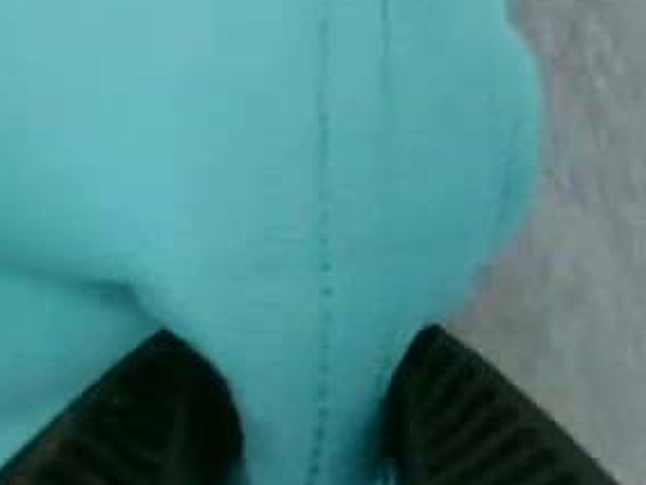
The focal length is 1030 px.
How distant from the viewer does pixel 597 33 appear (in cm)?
37.6

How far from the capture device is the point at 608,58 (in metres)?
0.378

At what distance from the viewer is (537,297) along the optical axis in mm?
366

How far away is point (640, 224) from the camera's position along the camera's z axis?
15.23 inches

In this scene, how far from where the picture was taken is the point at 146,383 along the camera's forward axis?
11.8 centimetres
